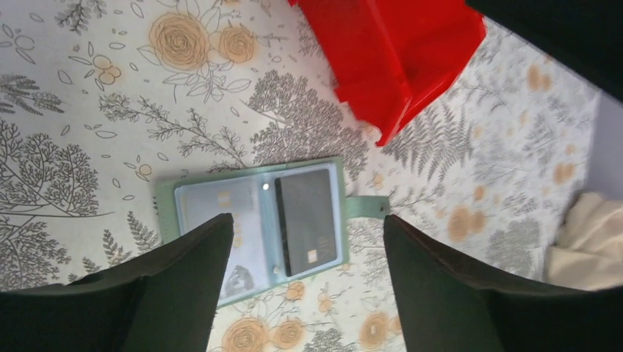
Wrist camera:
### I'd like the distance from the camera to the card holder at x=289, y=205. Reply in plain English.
Depth: 262 millimeters.

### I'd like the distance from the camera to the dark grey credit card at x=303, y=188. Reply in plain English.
Depth: 268 millimeters.

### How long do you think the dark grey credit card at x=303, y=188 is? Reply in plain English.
85 millimeters.

